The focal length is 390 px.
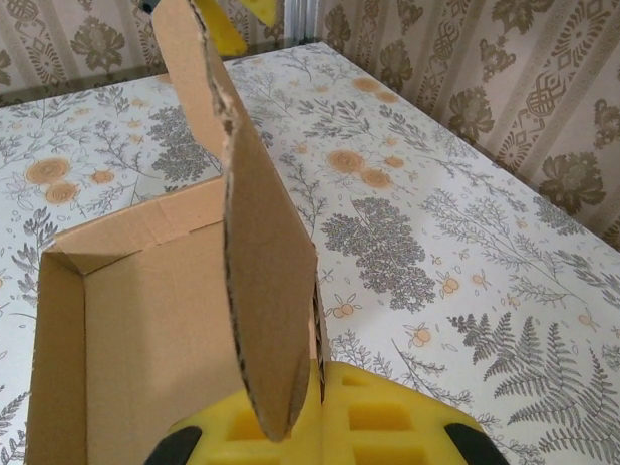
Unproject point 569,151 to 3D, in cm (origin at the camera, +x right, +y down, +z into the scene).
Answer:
(26.6, -8.3, 39.4)

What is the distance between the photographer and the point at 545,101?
0.396 metres

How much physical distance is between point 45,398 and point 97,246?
0.117 metres

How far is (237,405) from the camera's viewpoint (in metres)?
0.071

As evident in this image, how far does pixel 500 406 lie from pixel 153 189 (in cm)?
34.8

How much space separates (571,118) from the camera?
0.381m

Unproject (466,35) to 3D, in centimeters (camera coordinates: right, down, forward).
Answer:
(18.0, -22.7, 44.4)

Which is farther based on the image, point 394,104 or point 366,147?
point 394,104

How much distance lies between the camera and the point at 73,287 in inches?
11.49

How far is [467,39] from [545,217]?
0.729 ft

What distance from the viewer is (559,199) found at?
41.9 centimetres

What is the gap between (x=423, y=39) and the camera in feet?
1.624

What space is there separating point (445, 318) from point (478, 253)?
0.083 meters

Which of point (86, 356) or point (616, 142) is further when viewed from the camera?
point (616, 142)

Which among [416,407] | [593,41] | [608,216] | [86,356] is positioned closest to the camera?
[416,407]

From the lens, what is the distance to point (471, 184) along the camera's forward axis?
1.387 feet

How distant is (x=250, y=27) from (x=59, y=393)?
23.73 inches

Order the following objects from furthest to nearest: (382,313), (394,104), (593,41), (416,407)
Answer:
1. (394,104)
2. (593,41)
3. (382,313)
4. (416,407)

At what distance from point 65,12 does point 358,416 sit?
0.622m

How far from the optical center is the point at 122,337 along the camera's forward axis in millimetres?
277

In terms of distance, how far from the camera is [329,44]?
662 mm

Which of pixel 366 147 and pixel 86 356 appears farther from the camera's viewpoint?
pixel 366 147

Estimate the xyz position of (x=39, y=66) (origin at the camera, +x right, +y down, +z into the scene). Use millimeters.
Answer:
(-361, -222, 524)
